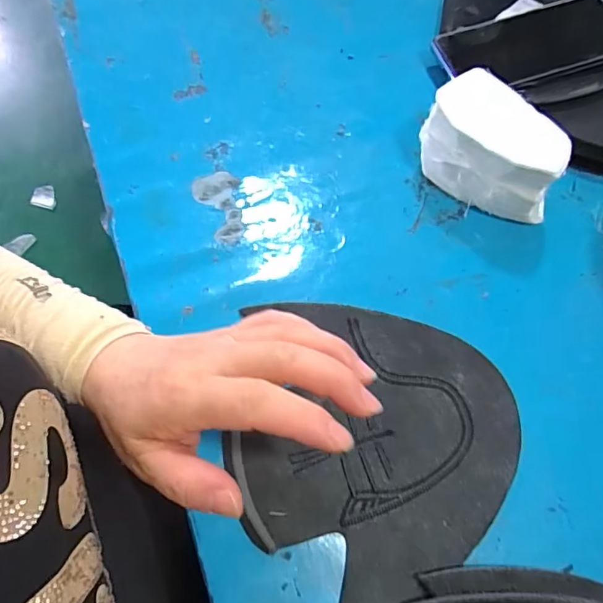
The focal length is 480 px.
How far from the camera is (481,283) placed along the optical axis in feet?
1.174

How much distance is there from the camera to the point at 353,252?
364 millimetres

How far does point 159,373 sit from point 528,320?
0.262 metres

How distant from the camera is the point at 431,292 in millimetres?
355

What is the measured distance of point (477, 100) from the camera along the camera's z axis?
0.345 m

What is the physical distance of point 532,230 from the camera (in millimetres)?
379

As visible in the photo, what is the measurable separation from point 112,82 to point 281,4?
0.178 metres

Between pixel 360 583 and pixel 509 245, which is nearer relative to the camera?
pixel 360 583

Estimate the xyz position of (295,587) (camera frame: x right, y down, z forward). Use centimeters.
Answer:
(-0.4, 16.9, 27.0)

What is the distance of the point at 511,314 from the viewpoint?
0.348 m

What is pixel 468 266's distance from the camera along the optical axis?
0.365 m

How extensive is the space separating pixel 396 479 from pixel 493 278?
0.165m

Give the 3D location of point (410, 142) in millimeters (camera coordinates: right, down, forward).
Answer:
(89, -128, 403)

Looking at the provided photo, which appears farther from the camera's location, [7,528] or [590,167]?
[590,167]

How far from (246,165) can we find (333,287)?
0.126 m

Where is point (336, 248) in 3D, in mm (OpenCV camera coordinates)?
(26, -39, 365)

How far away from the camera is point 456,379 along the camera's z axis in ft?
1.069

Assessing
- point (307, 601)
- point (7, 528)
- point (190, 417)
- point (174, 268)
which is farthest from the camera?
point (174, 268)

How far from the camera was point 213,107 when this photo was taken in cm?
41.3

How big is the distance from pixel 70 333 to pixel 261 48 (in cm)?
32.2

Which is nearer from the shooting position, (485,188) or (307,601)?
(307,601)

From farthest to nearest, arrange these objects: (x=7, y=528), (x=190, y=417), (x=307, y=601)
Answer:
(x=307, y=601), (x=190, y=417), (x=7, y=528)

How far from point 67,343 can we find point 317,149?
24.9 centimetres
